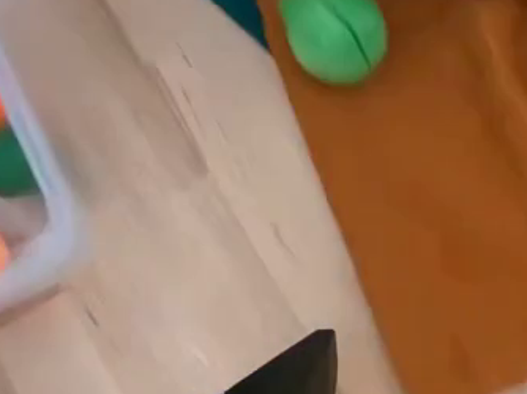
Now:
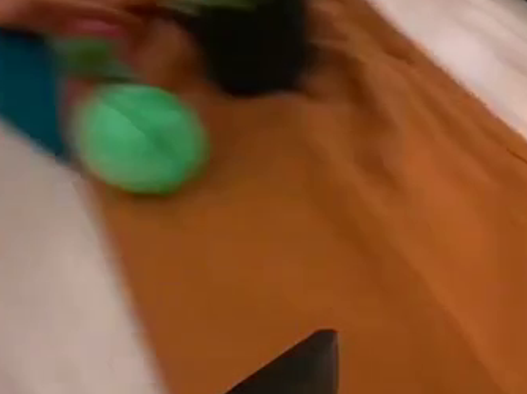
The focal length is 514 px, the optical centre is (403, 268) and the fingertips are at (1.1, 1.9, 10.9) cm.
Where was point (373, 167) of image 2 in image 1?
out of view
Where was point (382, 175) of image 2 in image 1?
out of view
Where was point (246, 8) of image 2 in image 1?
out of view
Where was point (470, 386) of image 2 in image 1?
out of view
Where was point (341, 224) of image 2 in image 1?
[497, 135]
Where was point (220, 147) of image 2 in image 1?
[397, 41]
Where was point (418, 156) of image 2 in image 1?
out of view
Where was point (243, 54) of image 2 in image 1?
out of view
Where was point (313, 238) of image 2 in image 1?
[472, 146]
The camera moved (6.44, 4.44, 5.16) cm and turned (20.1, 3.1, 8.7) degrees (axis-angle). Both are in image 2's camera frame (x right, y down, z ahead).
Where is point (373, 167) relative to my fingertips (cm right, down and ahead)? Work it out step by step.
Match in image 1: out of view, so can't triangulate
Depth by eye ~ 27.3 cm
Right of the camera = (x - centre x) * depth / focal length = (373 - 403) * 27.3 / 514 = -1.6 cm
Down from the camera = (y - centre y) * depth / focal length = (167 - 268) * 27.3 / 514 = -5.4 cm
From the fingertips = (right, down, depth) - fingertips = (-1.6, -5.4, 27.3) - (1.1, 1.9, 10.9) = (-2.7, -7.3, 16.4) cm
If I closed now, would that point be between the fingertips? no
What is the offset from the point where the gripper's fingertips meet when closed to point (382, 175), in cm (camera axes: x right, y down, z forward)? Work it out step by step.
Match in image 1: out of view, so can't triangulate
Depth by eye ~ 27.1 cm
Right of the camera = (x - centre x) * depth / focal length = (382 - 403) * 27.1 / 514 = -1.1 cm
Down from the camera = (y - centre y) * depth / focal length = (175 - 268) * 27.1 / 514 = -4.9 cm
From the fingertips = (right, down, depth) - fingertips = (-1.1, -4.9, 27.1) - (1.1, 1.9, 10.9) = (-2.2, -6.8, 16.2) cm
If I closed now, would that point be between the fingertips? no
